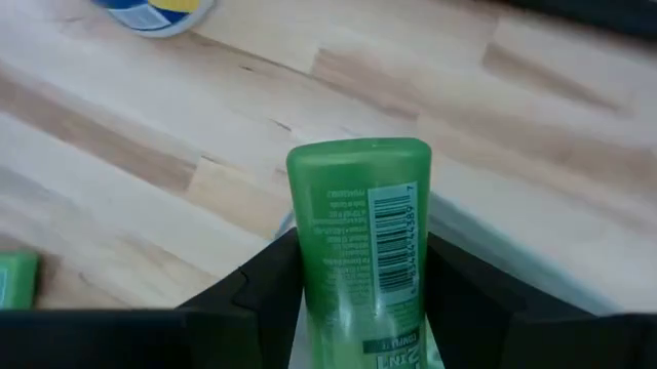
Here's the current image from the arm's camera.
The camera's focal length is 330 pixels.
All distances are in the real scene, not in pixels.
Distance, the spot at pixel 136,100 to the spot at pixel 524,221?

approx. 32.3 cm

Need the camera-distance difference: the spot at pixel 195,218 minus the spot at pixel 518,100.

approx. 3.7 cm

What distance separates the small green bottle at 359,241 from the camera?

approx. 8.1 cm

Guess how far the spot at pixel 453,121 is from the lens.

approx. 24.1 cm

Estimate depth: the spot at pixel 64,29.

approx. 30.8 cm

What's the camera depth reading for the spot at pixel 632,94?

approx. 22.2 cm

